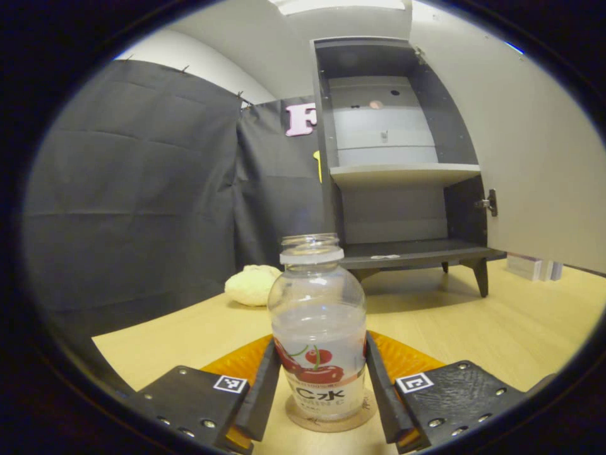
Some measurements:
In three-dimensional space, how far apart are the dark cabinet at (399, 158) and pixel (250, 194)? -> Roughly 86.0 cm.
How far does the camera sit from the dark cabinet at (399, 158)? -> Roughly 64.1 cm.
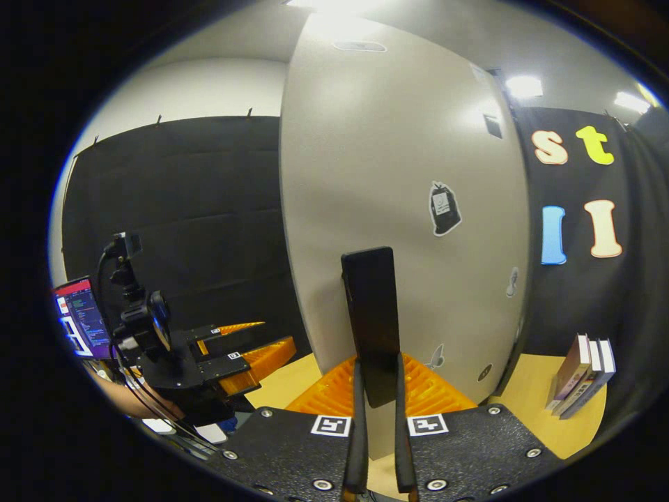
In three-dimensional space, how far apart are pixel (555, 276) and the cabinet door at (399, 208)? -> Roughly 90.3 cm.
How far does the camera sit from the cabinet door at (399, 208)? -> Roughly 13.0 cm.
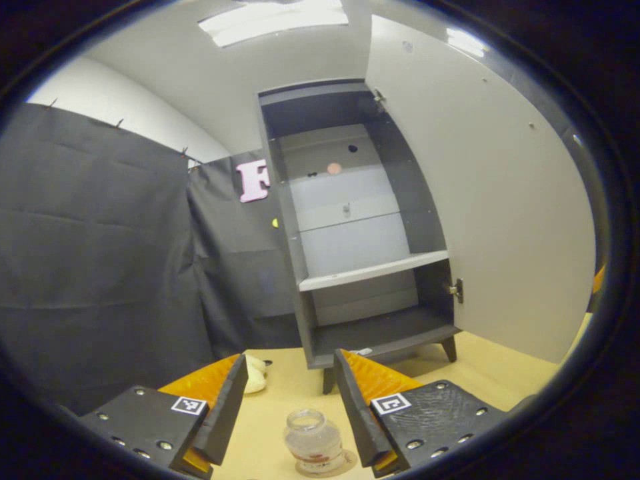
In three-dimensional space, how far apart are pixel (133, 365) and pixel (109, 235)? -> Roughly 69.9 cm.
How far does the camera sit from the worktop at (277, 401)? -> Roughly 43.4 cm.
